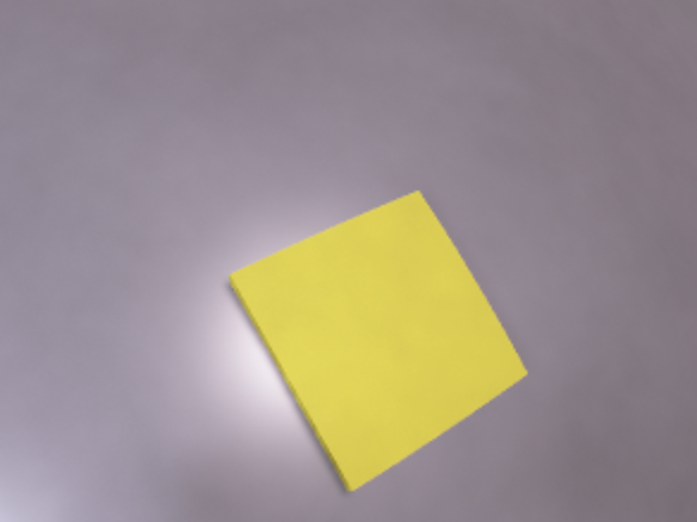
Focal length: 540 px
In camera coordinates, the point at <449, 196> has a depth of 21.4 cm.
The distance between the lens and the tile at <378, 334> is 17.6 cm.
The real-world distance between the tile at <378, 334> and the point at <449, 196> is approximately 7.0 cm.
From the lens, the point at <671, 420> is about 21.0 cm away.
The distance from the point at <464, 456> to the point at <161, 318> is 11.2 cm.
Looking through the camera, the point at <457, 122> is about 23.1 cm away.
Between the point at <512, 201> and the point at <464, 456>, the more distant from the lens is the point at <512, 201>.
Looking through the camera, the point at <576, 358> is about 20.4 cm away.
